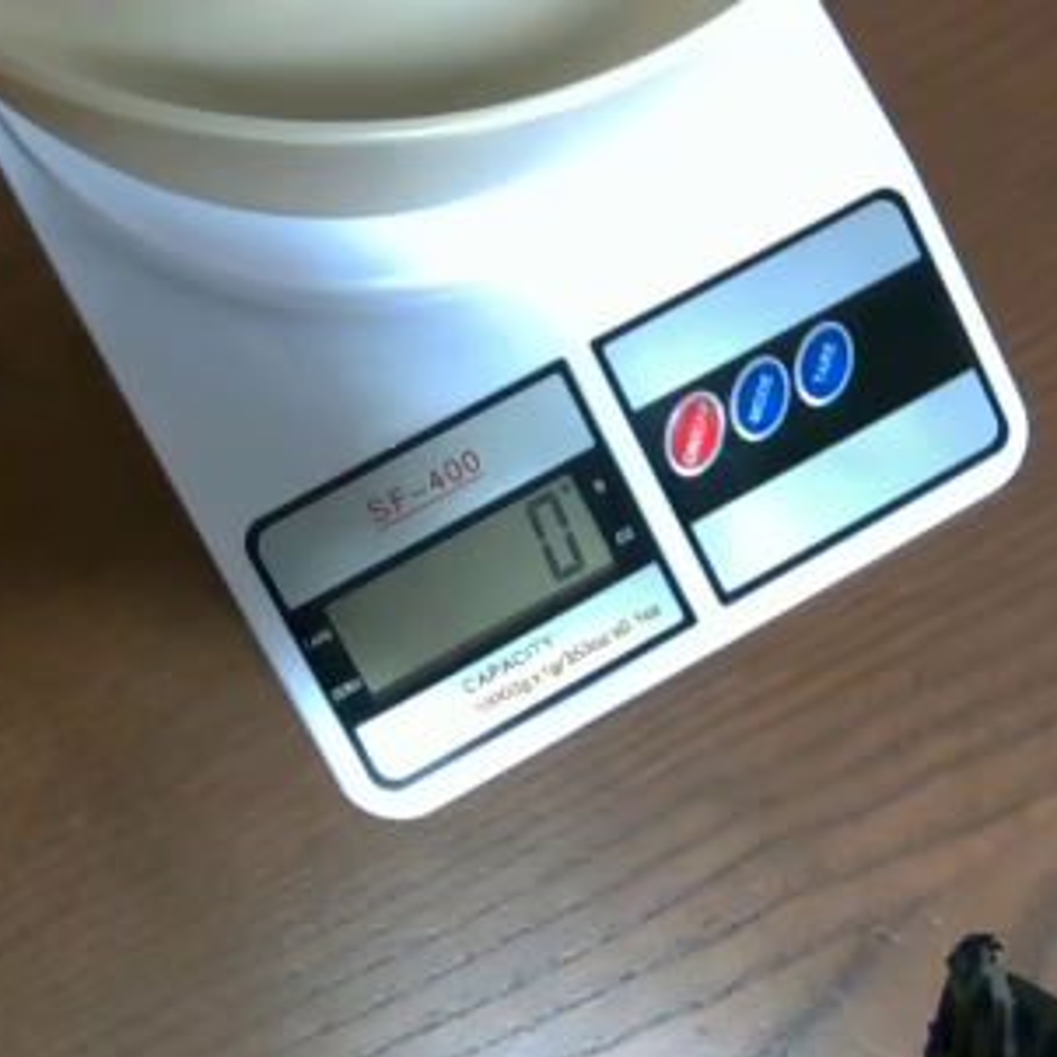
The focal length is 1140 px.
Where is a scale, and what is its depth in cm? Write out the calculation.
Position in the image: (554, 414)
Edge pixels: (166, 466), (867, 83)
Apparent size = sqrt((867 - 166)^2 + (466 - 83)^2) = 799 px
Physical size: about 15.2 cm
Distance = focal length * physical size / apparent size = 1140 * 15.2 / 799 = 21.7 cm
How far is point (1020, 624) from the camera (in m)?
0.234
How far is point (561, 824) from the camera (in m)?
0.226
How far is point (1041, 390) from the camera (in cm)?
23.8
